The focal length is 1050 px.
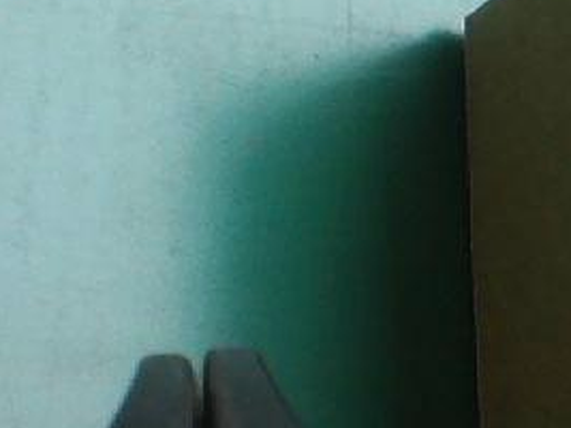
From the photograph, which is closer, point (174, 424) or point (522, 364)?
point (174, 424)

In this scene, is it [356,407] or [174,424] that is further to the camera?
[356,407]

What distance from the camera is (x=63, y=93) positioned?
9.36 inches

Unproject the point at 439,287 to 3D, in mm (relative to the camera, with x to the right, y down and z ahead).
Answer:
(41, 20, 290)

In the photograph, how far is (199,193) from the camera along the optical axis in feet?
0.83

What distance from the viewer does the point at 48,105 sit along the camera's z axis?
235mm

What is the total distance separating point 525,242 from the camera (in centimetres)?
27.0

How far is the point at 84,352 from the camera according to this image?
0.756ft

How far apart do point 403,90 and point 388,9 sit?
0.078ft

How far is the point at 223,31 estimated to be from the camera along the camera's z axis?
266 mm

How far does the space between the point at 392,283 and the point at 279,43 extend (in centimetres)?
6.9

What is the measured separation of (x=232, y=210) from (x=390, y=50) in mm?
72

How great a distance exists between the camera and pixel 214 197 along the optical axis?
25.6 cm

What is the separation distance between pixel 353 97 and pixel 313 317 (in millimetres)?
61

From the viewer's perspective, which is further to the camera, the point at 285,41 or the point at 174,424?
the point at 285,41

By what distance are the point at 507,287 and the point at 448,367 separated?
0.03 meters

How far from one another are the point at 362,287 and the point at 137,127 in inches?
2.87

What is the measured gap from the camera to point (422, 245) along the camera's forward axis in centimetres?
28.9

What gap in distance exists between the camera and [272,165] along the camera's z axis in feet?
0.88

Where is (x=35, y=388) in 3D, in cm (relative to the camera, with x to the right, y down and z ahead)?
(-5.3, 3.7, 22.3)

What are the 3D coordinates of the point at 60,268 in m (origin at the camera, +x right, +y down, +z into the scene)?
(-0.049, 0.012, 0.230)
